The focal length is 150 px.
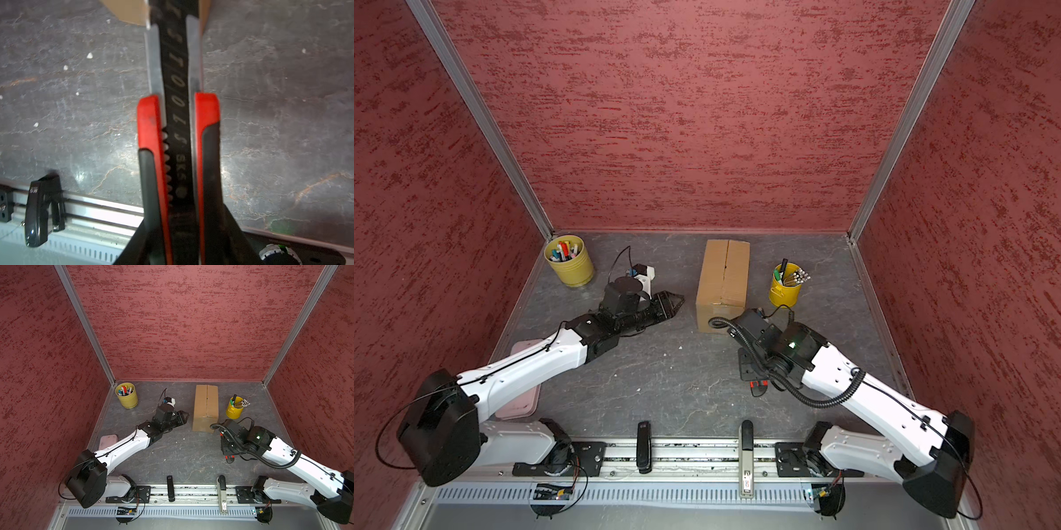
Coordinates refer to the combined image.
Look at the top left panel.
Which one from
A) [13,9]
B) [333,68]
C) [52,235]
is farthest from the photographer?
[52,235]

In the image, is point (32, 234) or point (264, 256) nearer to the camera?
point (264, 256)

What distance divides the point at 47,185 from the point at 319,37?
1.583 ft

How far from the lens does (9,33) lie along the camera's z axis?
268 millimetres

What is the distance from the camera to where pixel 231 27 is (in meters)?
0.21

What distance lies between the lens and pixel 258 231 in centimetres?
24.7

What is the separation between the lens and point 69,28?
24.9 centimetres

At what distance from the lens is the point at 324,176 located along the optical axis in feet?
0.72

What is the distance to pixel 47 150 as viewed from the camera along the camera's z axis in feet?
0.96

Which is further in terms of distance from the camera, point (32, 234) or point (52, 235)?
point (52, 235)

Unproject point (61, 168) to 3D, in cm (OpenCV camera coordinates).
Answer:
(-21.5, 6.3, 29.5)

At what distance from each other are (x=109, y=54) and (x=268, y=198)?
1.118ft

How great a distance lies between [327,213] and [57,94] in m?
0.49

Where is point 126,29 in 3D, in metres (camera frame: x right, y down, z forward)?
(-0.078, -0.151, 0.234)

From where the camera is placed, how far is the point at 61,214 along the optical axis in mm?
303

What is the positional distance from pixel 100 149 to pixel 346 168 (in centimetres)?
39.8

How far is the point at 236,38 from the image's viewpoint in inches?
8.25

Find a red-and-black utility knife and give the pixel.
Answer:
[175,103]
